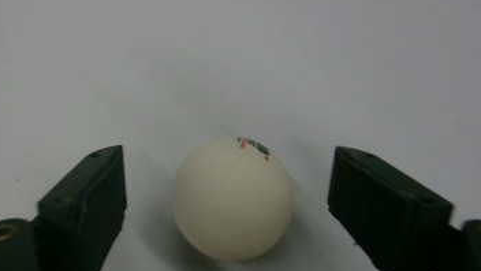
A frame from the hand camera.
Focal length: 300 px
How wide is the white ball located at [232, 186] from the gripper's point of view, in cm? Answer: 3.7 centimetres.
